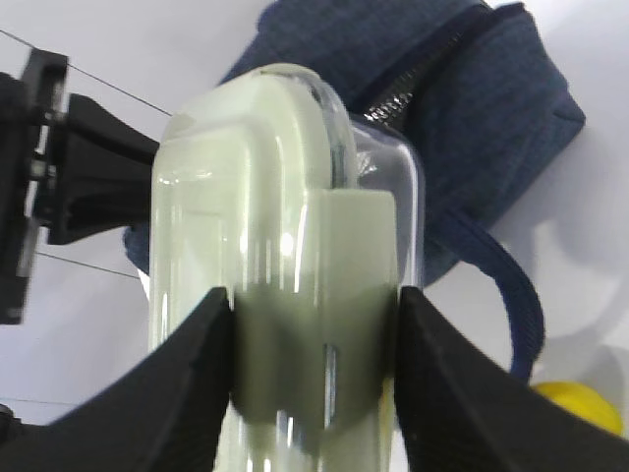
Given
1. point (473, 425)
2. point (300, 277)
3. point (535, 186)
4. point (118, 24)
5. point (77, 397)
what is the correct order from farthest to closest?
1. point (77, 397)
2. point (118, 24)
3. point (535, 186)
4. point (300, 277)
5. point (473, 425)

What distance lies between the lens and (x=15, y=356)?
114.7cm

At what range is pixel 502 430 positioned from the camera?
0.064 meters

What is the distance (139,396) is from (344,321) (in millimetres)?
40

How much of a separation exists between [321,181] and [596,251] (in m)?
0.245

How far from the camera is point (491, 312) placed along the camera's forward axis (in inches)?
12.37

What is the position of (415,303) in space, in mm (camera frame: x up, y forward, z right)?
(-19, 107, 22)

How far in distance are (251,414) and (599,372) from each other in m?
0.231

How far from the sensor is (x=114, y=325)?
1247 millimetres

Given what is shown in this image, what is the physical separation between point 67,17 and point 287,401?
38.67 inches

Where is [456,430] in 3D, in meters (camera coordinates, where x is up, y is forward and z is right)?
(-0.031, 0.071, 0.021)

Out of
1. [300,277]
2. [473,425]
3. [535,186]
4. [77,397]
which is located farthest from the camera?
[77,397]

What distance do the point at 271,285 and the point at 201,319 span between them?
0.053ft

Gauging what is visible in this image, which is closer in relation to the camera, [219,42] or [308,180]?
[308,180]

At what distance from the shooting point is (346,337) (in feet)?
0.315

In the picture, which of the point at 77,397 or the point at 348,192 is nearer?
the point at 348,192

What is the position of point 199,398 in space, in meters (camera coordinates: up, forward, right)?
(-0.031, 0.082, -0.020)

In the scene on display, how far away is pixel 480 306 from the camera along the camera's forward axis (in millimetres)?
321

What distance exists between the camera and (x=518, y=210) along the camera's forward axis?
0.324 metres

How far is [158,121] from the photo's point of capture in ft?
3.429

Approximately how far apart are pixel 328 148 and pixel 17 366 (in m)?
1.333

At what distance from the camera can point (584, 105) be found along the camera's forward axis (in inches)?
12.38

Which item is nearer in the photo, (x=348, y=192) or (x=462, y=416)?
(x=462, y=416)
